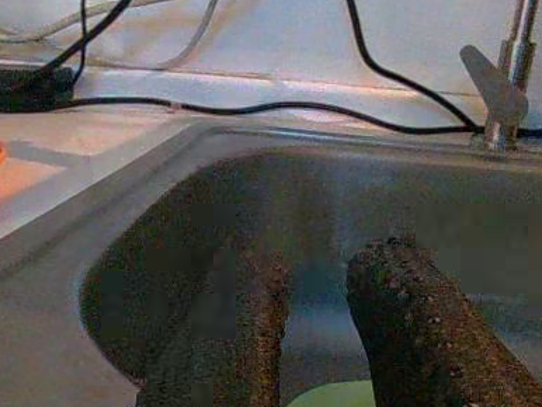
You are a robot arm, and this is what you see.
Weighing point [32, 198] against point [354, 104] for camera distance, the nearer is point [32, 198].
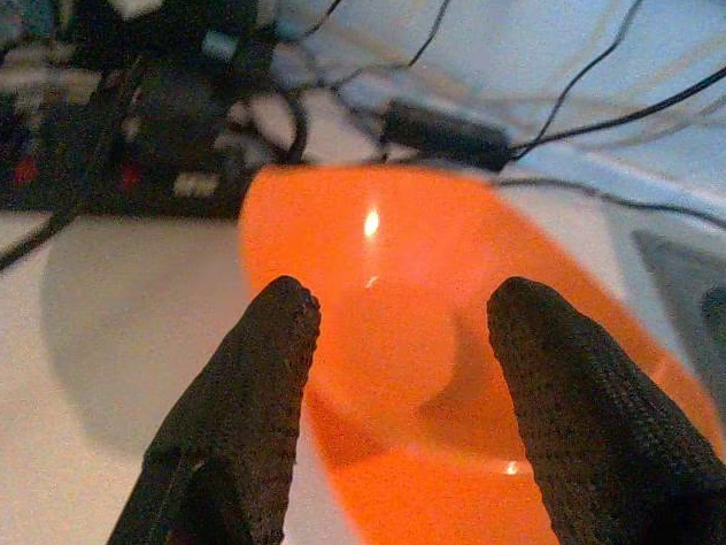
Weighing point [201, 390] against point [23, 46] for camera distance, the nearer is point [201, 390].
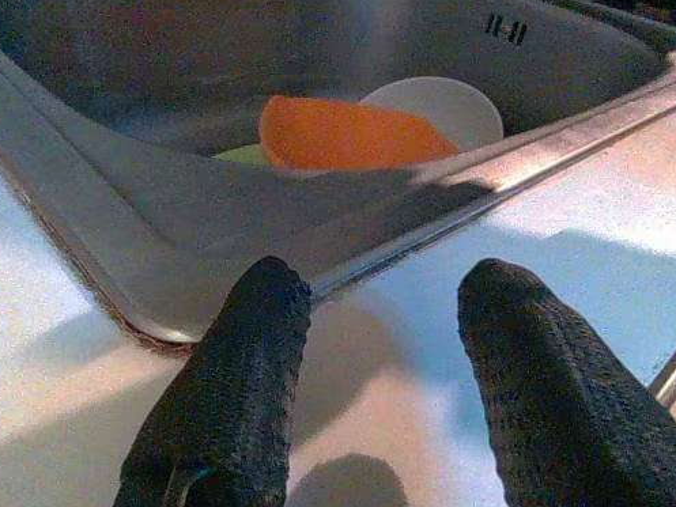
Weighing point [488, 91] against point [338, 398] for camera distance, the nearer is point [338, 398].
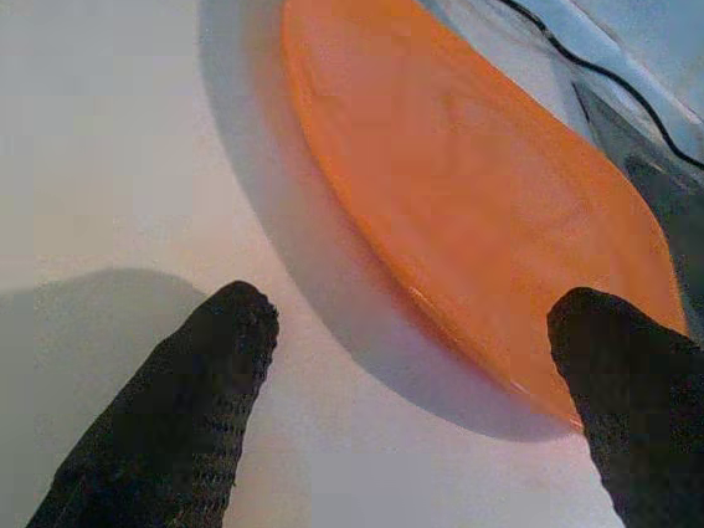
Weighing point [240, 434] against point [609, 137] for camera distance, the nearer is point [240, 434].
